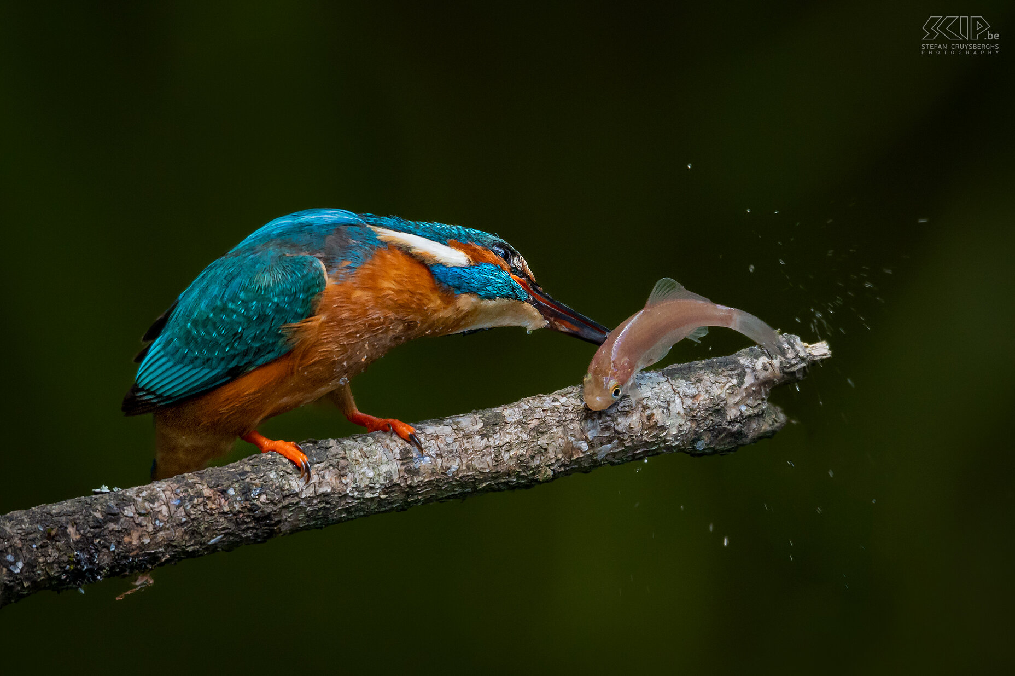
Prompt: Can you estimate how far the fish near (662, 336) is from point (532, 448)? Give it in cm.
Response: 5.9 cm

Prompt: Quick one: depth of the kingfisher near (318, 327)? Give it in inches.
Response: 13.6 in

